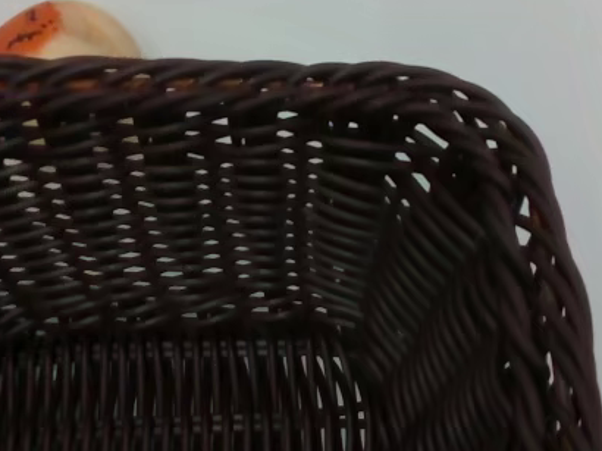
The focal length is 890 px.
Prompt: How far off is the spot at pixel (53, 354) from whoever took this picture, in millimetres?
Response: 331

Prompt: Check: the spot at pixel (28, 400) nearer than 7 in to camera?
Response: nope

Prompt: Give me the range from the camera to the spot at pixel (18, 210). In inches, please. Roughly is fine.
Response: 11

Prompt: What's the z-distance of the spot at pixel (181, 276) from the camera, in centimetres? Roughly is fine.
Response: 32

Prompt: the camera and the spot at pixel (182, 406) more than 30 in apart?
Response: nope

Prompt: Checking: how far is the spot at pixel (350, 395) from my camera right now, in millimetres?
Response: 326

